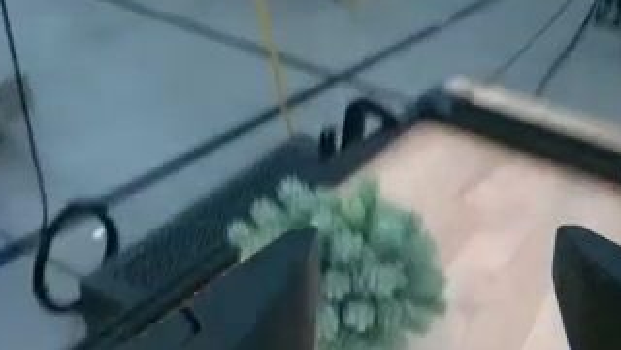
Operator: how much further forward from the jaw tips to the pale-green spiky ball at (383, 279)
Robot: Approximately 25 centimeters.
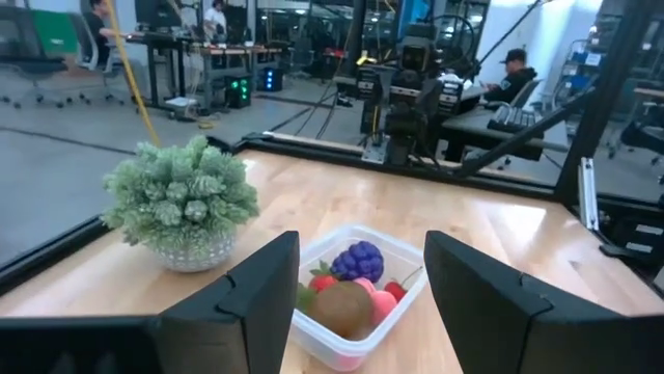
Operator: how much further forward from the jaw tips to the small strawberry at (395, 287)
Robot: Approximately 22 centimeters.
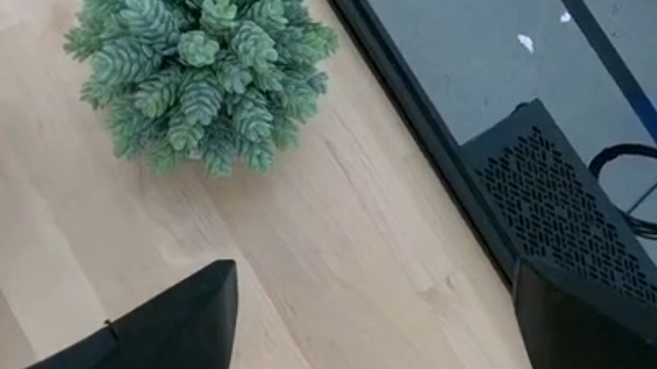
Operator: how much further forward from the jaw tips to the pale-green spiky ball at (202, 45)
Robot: Approximately 16 centimeters.
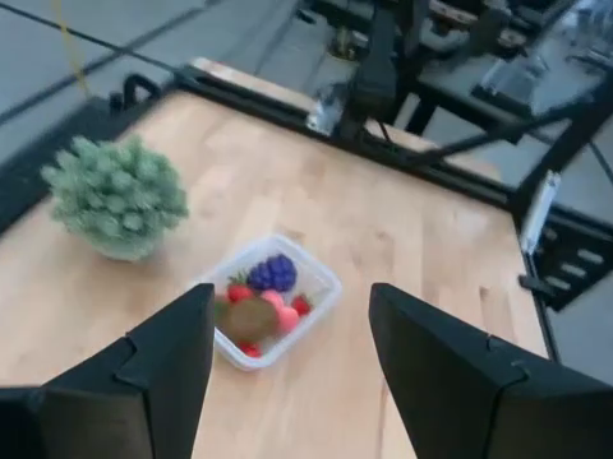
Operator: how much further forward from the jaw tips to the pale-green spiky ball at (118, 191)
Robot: Approximately 33 centimeters.
